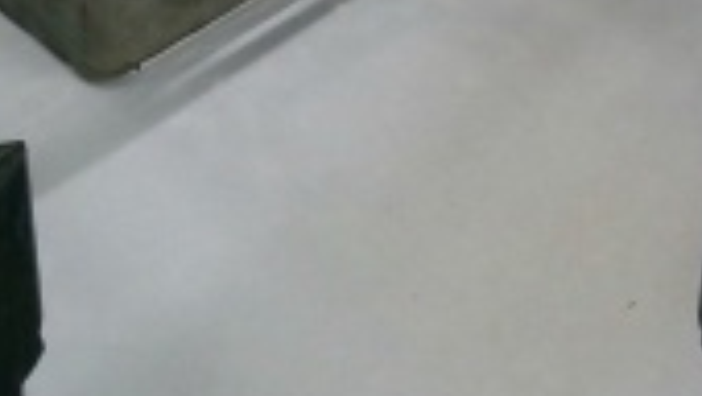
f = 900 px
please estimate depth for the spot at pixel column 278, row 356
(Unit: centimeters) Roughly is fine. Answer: 24 centimeters
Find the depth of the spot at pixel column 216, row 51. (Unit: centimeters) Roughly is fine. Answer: 31 centimeters
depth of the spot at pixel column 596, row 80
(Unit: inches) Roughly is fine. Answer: 14 inches
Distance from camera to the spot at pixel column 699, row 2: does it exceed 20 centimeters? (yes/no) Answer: Yes
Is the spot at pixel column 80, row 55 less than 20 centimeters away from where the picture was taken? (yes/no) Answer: No
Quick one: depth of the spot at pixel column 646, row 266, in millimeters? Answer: 292 millimeters
